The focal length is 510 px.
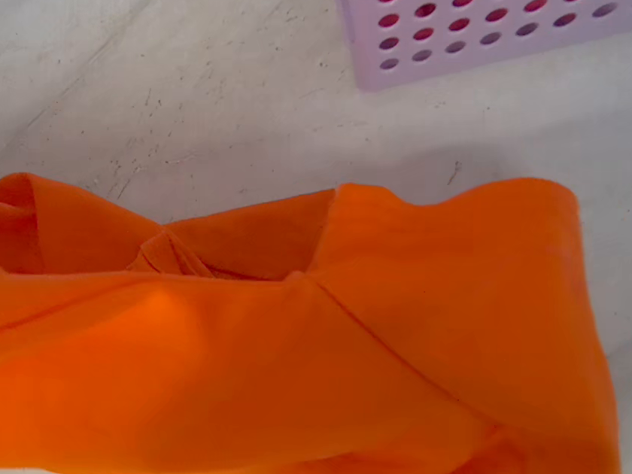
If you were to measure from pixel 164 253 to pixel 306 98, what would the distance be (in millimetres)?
117

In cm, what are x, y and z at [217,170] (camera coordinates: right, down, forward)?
(-5.9, -3.6, 29.6)

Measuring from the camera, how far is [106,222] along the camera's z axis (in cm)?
26.6

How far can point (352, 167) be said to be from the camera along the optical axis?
0.931 ft

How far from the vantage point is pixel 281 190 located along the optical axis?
0.285m

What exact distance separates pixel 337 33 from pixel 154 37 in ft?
0.398

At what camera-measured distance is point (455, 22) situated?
0.843 feet

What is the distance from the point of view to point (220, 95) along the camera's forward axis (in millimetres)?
312

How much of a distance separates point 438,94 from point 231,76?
4.63 inches

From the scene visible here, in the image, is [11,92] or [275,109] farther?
[11,92]

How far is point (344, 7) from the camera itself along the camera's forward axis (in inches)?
9.06

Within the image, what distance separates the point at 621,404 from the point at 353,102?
0.178 m

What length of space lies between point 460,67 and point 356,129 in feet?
0.184

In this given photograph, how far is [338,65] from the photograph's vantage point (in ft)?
1.002

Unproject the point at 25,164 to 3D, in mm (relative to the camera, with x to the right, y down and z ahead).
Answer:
(-200, -48, 321)

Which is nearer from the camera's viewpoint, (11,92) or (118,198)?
(118,198)

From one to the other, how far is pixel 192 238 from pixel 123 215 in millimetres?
45

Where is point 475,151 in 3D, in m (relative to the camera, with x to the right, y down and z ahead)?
(0.074, -0.037, 0.277)

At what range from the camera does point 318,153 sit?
29.0cm

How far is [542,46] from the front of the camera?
28.3 cm
